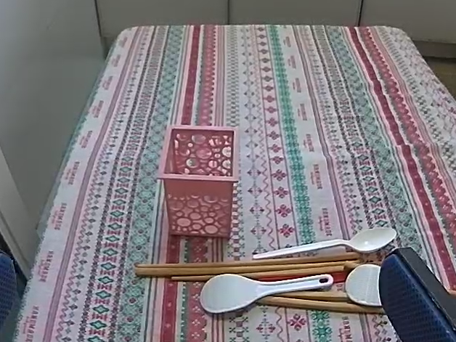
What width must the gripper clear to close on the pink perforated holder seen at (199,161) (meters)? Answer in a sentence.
I'd say 0.071 meters.
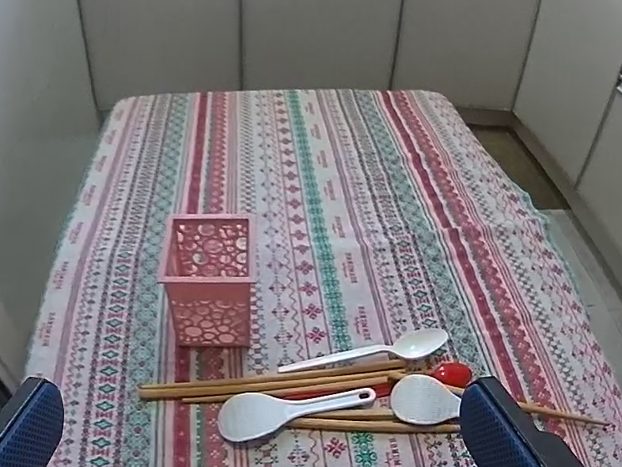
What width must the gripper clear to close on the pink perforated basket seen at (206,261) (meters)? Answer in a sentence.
I'd say 0.072 meters.
